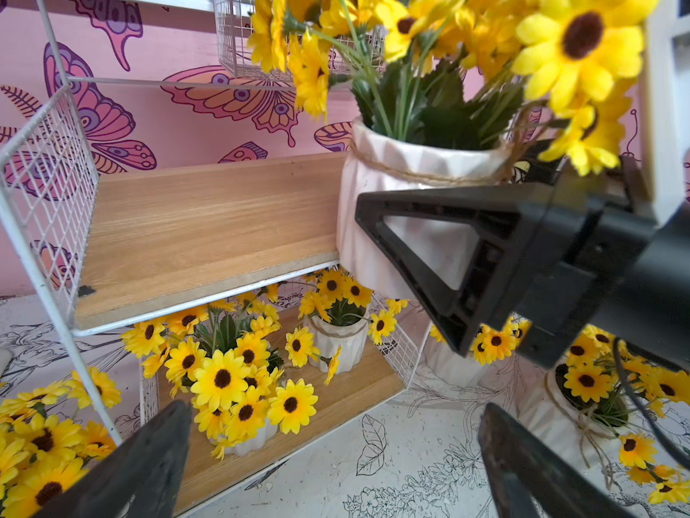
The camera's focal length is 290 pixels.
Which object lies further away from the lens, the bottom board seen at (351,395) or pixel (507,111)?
bottom board seen at (351,395)

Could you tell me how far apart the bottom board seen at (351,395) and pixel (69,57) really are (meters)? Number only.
0.558

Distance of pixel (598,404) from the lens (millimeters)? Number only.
309

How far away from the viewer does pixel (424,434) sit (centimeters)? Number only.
36.6

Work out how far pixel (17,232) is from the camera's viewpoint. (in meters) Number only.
0.108

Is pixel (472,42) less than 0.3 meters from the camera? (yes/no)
Yes

